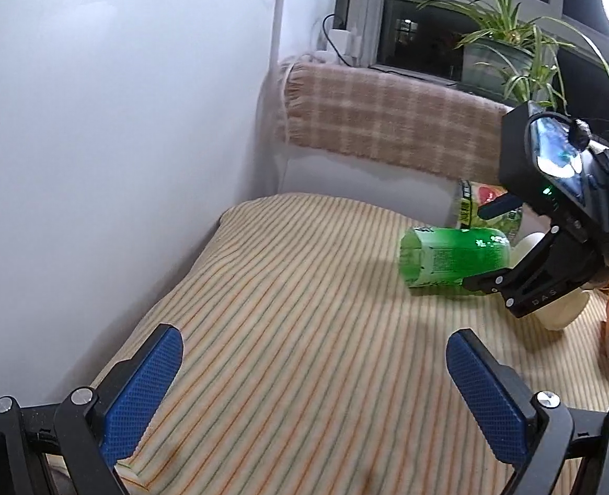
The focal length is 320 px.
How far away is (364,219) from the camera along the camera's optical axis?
430 mm

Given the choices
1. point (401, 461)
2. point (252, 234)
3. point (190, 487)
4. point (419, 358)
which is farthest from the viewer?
point (252, 234)

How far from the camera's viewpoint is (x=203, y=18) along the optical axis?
0.897 feet

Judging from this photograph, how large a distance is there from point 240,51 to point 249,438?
1.394ft

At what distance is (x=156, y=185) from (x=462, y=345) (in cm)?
31.0

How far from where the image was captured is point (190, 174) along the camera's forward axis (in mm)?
356

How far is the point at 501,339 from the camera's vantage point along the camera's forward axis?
0.260 metres

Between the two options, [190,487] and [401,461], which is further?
[401,461]

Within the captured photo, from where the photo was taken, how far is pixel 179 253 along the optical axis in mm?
372

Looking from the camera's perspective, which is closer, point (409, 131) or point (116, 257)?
point (116, 257)

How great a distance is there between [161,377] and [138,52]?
0.878 feet

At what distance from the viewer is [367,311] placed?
0.926ft

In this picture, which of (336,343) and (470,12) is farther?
(470,12)

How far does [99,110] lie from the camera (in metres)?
0.205

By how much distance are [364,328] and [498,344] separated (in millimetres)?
134

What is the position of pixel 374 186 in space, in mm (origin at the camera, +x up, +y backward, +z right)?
(96, -494, 110)

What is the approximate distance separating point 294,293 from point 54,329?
0.734ft

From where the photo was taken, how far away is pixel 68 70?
16.1 cm

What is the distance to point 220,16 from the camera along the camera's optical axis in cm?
29.7

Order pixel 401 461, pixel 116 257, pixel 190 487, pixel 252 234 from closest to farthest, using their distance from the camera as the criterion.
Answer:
pixel 190 487
pixel 401 461
pixel 116 257
pixel 252 234

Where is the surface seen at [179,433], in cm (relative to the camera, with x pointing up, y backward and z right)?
(-11.7, -16.6, -7.9)

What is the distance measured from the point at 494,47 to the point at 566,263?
453 millimetres

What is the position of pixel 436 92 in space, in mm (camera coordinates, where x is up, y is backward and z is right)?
(218, -391, 186)
